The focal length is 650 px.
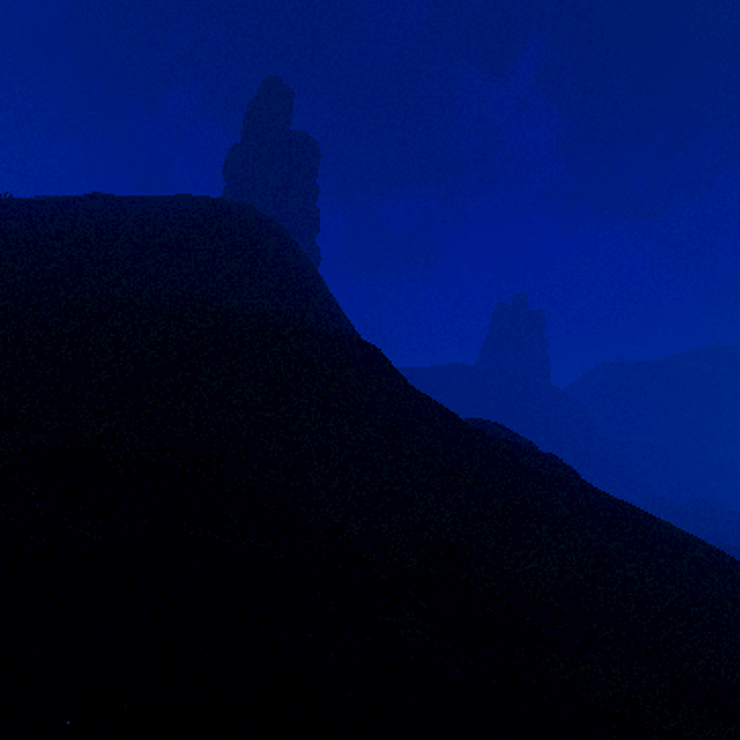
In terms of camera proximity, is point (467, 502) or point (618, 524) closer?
point (467, 502)

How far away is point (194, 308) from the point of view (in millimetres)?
26900

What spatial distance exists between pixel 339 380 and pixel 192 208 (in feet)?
73.7

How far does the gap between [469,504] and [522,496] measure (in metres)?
2.70

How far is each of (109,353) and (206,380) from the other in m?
3.44

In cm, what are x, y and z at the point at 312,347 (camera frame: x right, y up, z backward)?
(-248, 94, -2772)

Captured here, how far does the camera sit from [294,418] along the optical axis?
79.2 feet

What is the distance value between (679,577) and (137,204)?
1557 inches

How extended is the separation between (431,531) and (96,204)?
34.5 metres

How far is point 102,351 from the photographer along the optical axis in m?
21.4

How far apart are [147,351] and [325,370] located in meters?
7.59

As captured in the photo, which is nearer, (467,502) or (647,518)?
(467,502)

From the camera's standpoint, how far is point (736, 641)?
2163cm

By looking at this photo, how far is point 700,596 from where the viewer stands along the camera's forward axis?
79.7 feet

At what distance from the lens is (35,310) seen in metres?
24.7

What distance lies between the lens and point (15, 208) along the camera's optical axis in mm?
39428

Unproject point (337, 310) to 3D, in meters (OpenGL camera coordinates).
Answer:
(-2.37, 4.08, -45.45)

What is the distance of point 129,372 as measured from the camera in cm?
2068

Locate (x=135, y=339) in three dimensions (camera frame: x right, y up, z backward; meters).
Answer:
(-8.45, 1.10, -22.67)

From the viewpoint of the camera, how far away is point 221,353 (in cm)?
2395
